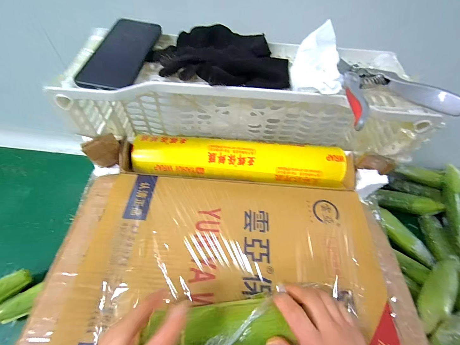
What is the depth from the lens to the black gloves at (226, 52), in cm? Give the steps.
Edge pixels: (146, 56), (288, 64)
True size across the line of sight ≈ 20.8 cm
Size in pixels = √((288 - 146)² + (64 - 56)²) = 142 px
Focal length ≈ 220 px
Distance = focal length · true size / size in pixels = 220 · 20.8 / 142 = 32.2 cm
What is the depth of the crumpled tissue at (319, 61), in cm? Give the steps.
Edge pixels: (327, 19), (327, 94)
True size across the line of sight ≈ 10.7 cm
Size in pixels = 94 - 19 = 75 px
Distance = focal length · true size / size in pixels = 220 · 10.7 / 75 = 31.4 cm
